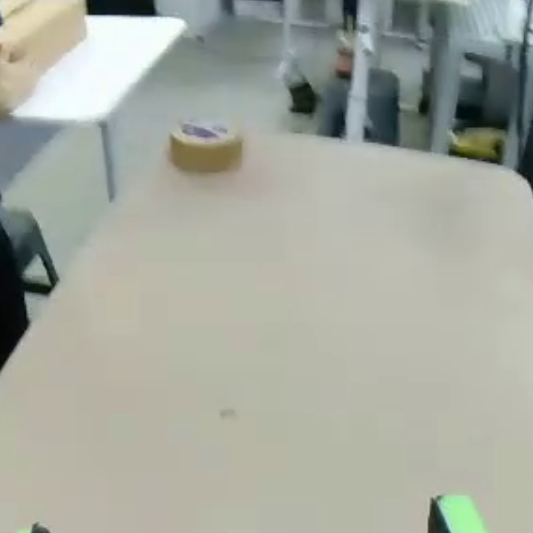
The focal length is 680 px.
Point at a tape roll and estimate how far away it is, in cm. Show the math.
Location: (199, 145)
Opposite edges: (169, 147), (243, 147)
Size in pixels = 243 - 169 = 74 px
True size ~ 10.7 cm
Distance = focal length * true size / size in pixels = 680 * 10.7 / 74 = 98.3 cm
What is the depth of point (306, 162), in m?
0.99
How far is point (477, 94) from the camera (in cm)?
269.6
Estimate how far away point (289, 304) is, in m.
0.76
